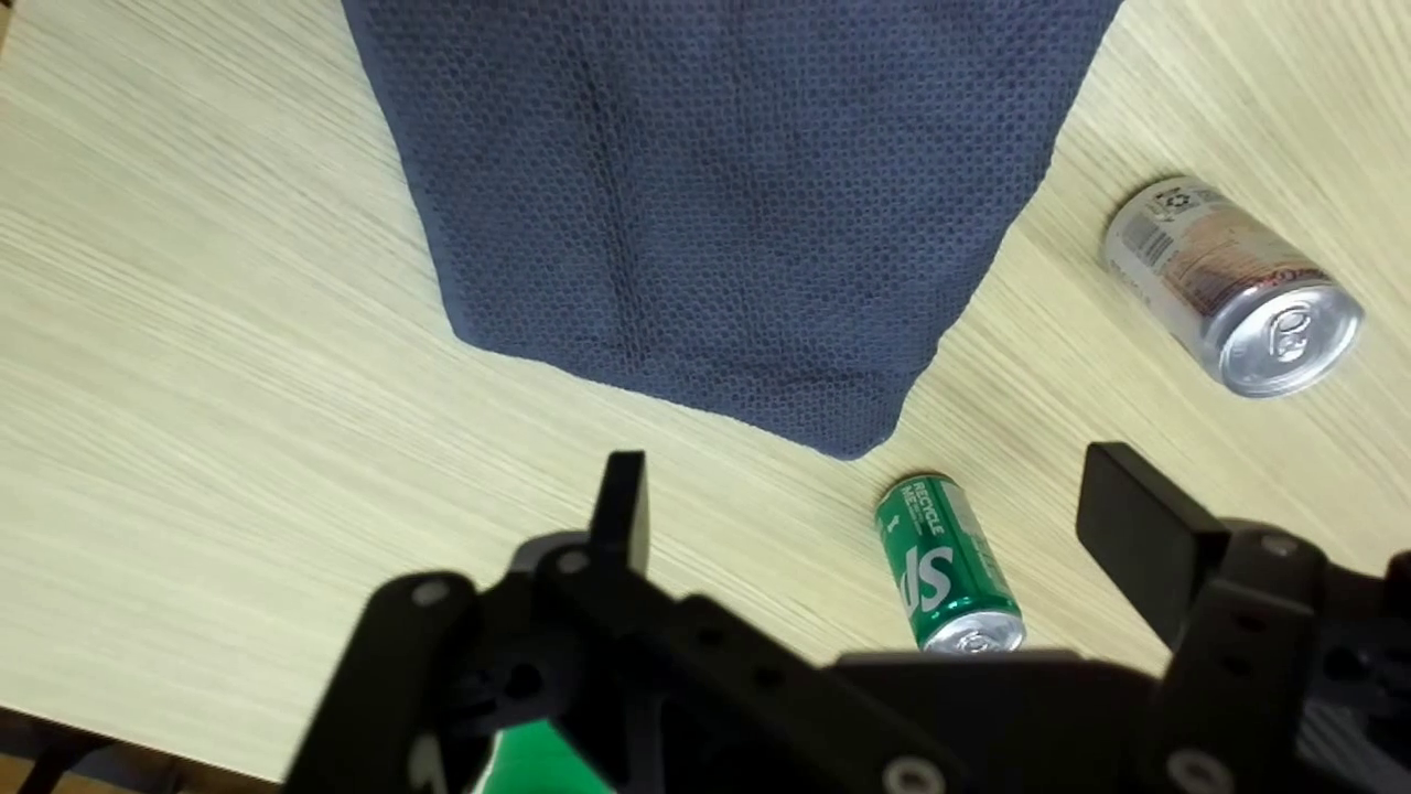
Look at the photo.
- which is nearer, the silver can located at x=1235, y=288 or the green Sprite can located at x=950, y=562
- The silver can.
